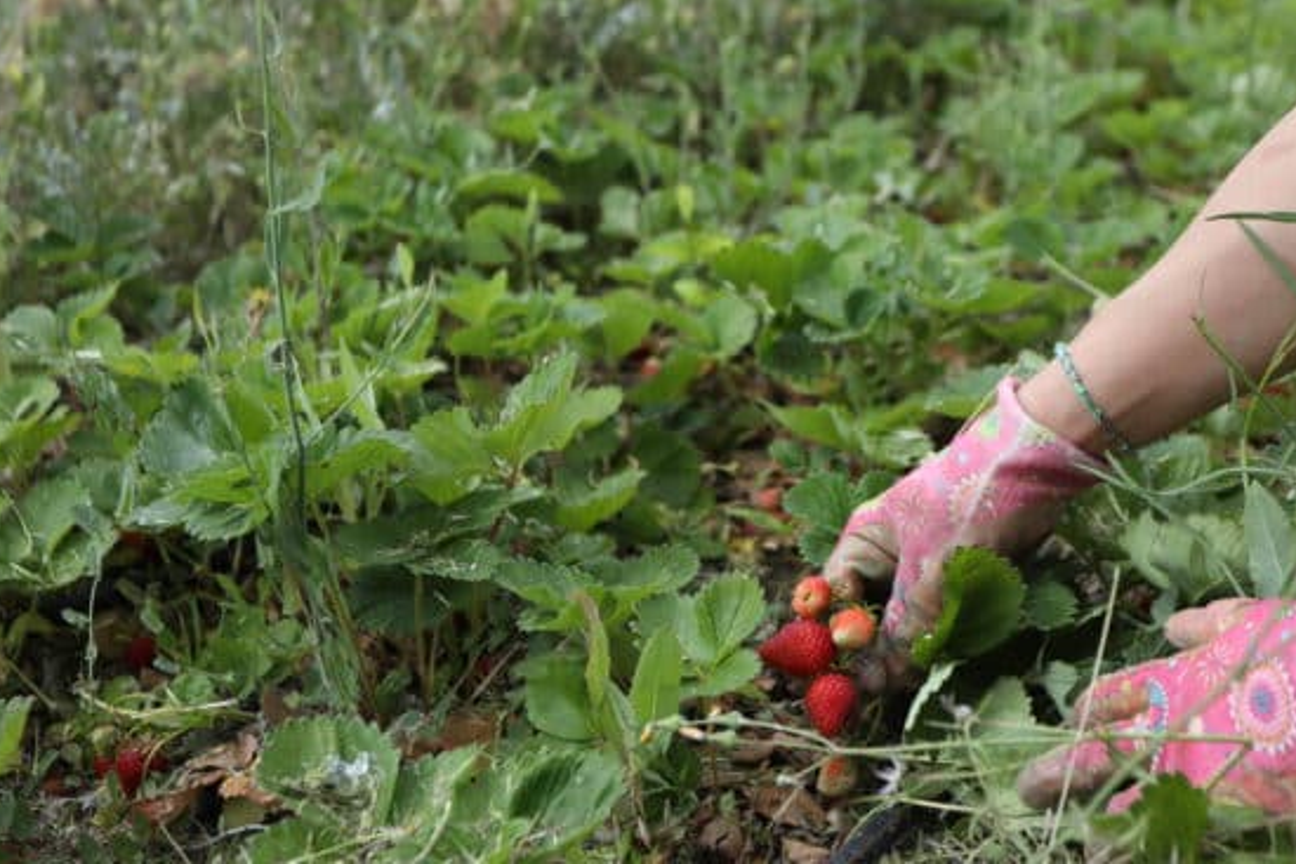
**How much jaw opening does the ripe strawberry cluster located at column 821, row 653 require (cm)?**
4.6

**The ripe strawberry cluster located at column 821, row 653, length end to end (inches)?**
2.6

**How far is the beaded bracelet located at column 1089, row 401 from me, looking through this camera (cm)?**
98.0

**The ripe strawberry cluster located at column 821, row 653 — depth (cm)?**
97.8

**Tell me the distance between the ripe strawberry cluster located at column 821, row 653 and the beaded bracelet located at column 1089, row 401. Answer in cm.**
14.9

